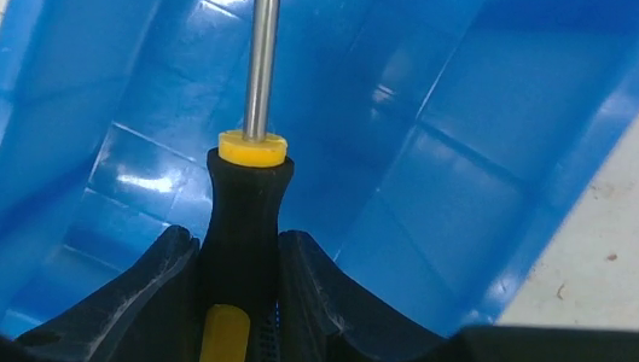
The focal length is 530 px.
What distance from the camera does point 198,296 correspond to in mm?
120

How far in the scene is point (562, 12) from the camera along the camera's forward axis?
17.6 cm

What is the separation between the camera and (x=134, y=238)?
0.247 meters

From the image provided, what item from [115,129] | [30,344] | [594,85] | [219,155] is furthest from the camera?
[115,129]

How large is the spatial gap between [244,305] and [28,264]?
134 mm

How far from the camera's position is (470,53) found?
22.6 cm

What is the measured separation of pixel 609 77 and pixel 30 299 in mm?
218

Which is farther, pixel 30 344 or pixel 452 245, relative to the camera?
pixel 452 245

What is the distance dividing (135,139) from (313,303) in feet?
0.564

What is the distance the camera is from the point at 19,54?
0.116m

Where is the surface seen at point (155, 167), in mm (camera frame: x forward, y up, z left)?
(238, 7, 77)

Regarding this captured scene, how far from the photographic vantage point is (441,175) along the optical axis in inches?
8.19

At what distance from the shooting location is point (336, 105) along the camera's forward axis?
23.9 cm

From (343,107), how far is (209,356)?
146mm

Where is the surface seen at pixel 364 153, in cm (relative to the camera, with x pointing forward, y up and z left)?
(24.7, 1.3, -2.0)

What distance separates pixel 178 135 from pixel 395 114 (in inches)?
3.91

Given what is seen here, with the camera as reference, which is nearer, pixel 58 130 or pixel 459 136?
pixel 58 130

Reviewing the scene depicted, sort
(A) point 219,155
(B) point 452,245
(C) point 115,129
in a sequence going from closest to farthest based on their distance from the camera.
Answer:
(A) point 219,155, (B) point 452,245, (C) point 115,129

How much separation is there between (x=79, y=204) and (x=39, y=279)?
3.9 cm

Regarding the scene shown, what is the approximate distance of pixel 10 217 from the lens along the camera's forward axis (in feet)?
0.515

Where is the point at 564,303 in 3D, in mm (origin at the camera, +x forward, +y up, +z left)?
(282, -61, -122)

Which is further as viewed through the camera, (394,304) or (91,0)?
(394,304)

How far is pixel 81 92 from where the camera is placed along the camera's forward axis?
17.0 centimetres
